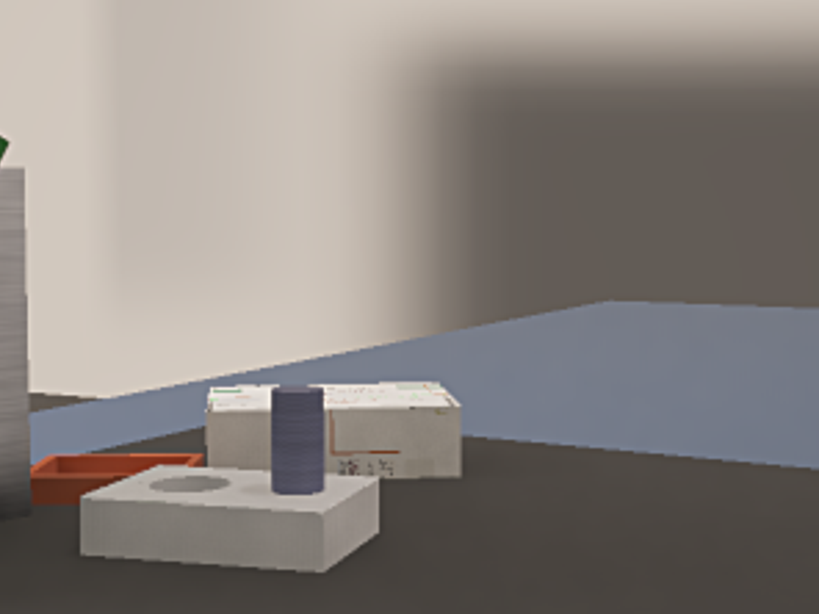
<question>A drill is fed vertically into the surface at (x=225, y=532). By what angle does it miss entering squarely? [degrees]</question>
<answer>90°</answer>
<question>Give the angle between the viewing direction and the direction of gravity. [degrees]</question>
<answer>85°</answer>
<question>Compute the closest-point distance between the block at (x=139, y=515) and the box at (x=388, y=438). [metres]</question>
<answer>0.060 m</answer>
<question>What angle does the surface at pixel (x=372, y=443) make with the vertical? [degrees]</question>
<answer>0°</answer>
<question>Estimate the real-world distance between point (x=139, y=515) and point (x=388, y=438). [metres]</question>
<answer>0.158 m</answer>
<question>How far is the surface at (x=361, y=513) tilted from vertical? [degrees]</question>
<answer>0°</answer>
